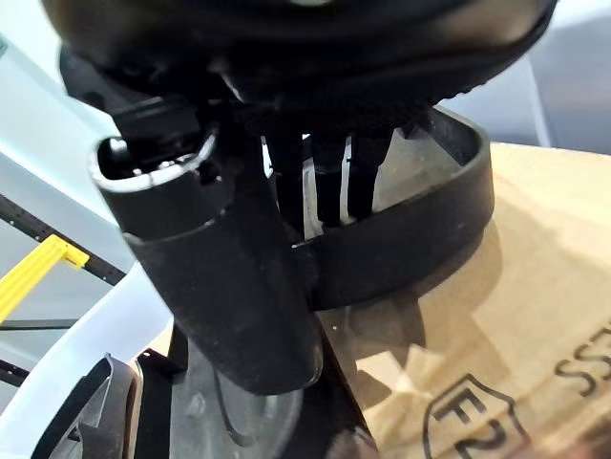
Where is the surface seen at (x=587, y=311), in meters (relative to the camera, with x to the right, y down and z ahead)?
(0.085, 0.023, 0.086)

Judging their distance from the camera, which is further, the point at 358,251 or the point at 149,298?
the point at 149,298

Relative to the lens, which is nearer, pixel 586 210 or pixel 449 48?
pixel 449 48

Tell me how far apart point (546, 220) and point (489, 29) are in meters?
0.09

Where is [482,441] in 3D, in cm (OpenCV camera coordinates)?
(5.2, 6.0, 8.3)

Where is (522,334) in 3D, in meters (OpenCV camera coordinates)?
(0.070, 0.032, 0.092)

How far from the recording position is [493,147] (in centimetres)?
14.3

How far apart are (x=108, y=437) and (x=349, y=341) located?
0.853 feet

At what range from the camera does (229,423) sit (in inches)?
6.58

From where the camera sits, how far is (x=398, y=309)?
0.11m

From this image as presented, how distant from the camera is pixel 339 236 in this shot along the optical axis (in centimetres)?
9.5

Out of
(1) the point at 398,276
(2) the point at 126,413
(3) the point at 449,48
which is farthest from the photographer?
(2) the point at 126,413

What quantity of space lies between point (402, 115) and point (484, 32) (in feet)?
0.06

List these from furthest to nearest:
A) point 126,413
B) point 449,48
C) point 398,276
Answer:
point 126,413 → point 398,276 → point 449,48

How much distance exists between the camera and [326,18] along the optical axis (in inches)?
1.94

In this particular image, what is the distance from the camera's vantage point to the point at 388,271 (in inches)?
4.04

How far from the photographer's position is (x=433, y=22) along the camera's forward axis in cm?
5.0

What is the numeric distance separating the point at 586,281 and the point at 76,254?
0.91 meters

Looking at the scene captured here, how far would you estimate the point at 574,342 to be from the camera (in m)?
0.08

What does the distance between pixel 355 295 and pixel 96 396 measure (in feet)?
1.19

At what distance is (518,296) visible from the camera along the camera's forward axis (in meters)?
0.10

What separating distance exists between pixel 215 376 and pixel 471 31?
0.19 metres

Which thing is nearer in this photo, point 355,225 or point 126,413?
point 355,225
